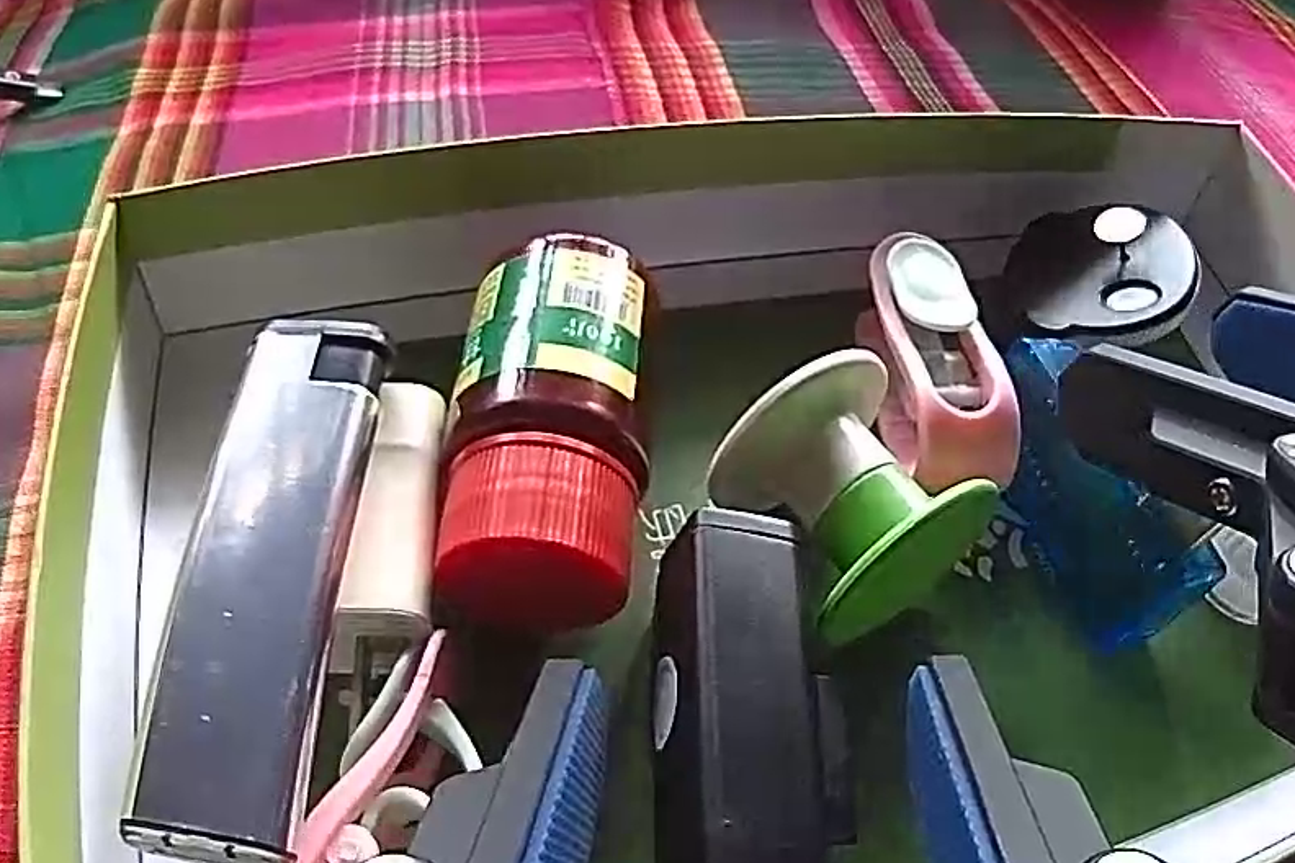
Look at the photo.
If I'm looking through this camera, how far away is the red-capped bottle? -> approx. 13.8 cm
What's the length of the vector from the pink clip located at 954,419 to the red-capped bottle located at 545,404? -> approx. 6.6 cm
Does the red-capped bottle stretch wider than 1 cm? Answer yes or no. -> yes
